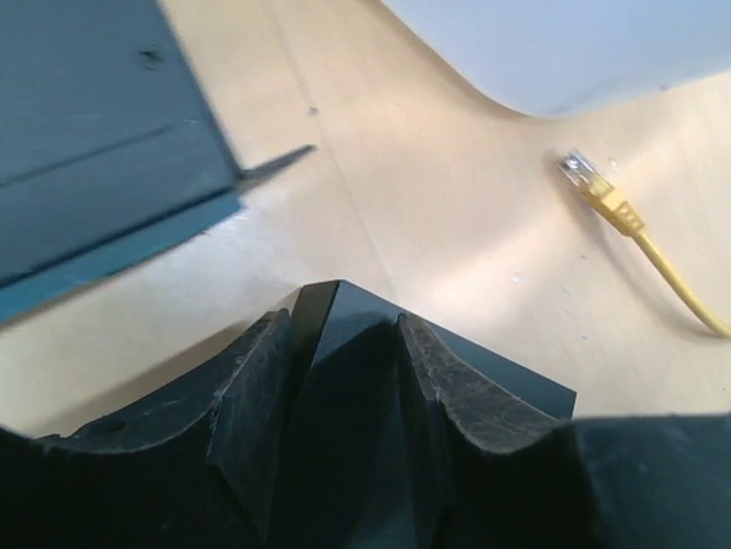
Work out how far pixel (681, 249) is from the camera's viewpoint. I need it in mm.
270 mm
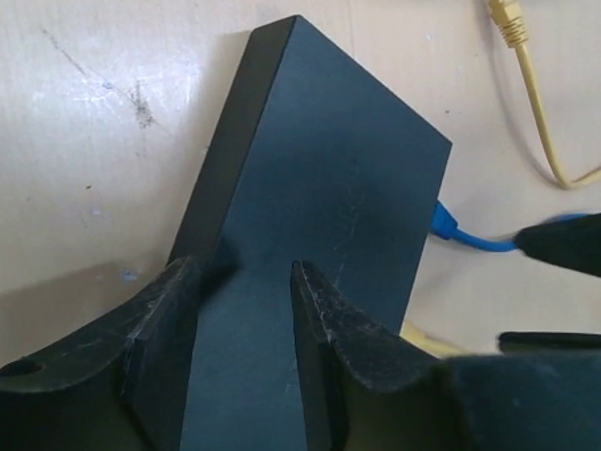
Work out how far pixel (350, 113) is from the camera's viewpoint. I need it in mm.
185 mm
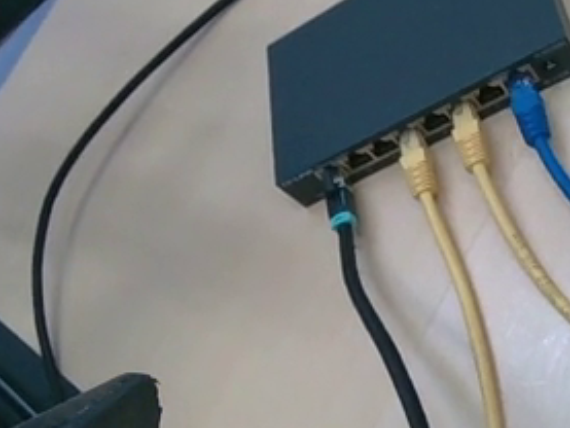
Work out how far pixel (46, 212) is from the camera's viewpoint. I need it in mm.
559 mm
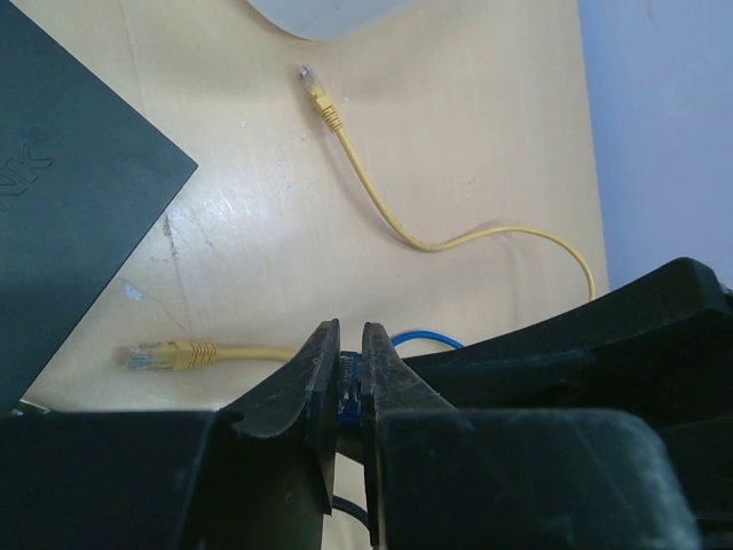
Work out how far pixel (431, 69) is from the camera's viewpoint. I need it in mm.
378 mm
